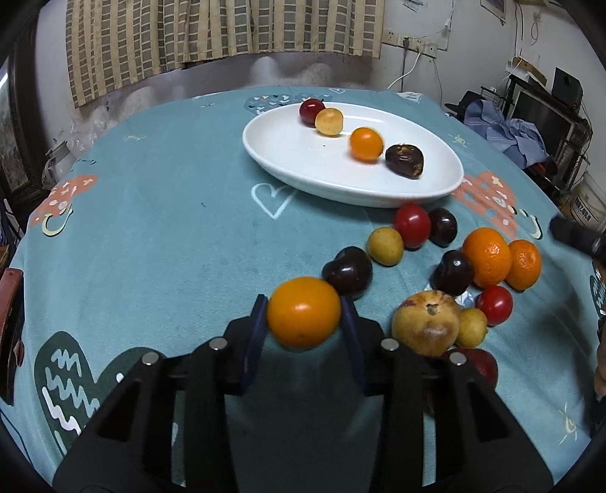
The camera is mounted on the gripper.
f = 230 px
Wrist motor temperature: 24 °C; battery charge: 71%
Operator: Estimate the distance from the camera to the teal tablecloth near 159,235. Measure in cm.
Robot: 16.6 centimeters
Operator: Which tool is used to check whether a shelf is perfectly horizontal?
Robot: A spirit level
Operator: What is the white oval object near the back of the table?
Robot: A plate
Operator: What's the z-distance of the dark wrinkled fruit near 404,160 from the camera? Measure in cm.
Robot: 21.9 centimeters
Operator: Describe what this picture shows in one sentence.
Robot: A black gripper is holding a round orange fruit over a table with a blue-green patterned cloth, where more fruits lie loose and a white plate holds a few others.
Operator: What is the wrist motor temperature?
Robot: The wrist motor temperature is 24 °C.
